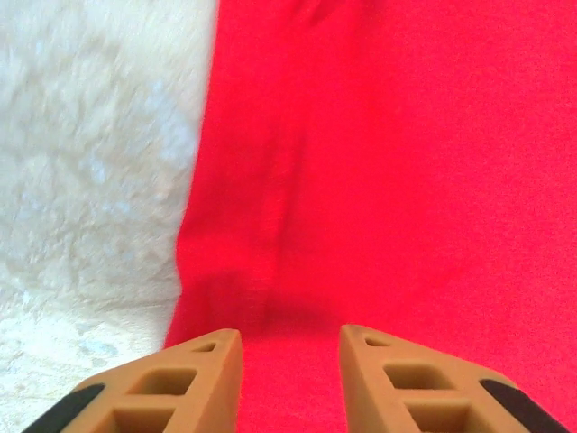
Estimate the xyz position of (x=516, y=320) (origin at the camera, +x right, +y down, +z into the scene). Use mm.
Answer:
(86, 39, 129)

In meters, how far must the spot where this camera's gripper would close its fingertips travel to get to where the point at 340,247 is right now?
0.041

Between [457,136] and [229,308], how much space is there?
9.9 centimetres

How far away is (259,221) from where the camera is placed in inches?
4.70

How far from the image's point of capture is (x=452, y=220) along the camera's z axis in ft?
0.404

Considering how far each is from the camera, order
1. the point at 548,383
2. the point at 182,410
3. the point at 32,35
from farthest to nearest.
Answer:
the point at 548,383, the point at 32,35, the point at 182,410

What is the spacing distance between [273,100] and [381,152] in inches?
1.59

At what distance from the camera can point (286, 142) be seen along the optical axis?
0.381 feet

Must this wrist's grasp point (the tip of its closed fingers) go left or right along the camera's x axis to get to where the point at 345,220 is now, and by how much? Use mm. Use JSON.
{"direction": "right", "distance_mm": 20}

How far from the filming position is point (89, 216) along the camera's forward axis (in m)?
0.117

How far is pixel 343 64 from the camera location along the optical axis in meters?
0.116

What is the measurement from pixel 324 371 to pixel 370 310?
0.027m

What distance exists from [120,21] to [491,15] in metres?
0.121

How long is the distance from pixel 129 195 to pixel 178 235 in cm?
2.1

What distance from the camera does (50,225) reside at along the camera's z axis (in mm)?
117

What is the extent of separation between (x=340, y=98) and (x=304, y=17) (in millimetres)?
28

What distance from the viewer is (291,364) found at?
125mm

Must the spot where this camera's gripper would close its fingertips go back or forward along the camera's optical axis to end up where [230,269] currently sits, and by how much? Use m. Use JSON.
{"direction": "forward", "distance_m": 0.027}

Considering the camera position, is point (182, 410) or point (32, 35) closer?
point (182, 410)

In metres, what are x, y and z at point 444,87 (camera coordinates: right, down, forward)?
(0.054, -0.043, 0.118)

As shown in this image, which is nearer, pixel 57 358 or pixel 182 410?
pixel 182 410

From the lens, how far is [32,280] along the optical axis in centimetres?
11.9

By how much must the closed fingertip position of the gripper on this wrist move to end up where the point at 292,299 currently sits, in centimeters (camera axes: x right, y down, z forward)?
(0.2, -0.5, 2.9)

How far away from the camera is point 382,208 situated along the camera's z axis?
0.398 ft

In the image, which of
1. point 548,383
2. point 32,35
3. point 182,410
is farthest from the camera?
point 548,383

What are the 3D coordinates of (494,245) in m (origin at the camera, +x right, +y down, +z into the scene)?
(0.075, 0.011, 0.125)

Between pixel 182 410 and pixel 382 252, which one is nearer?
pixel 182 410
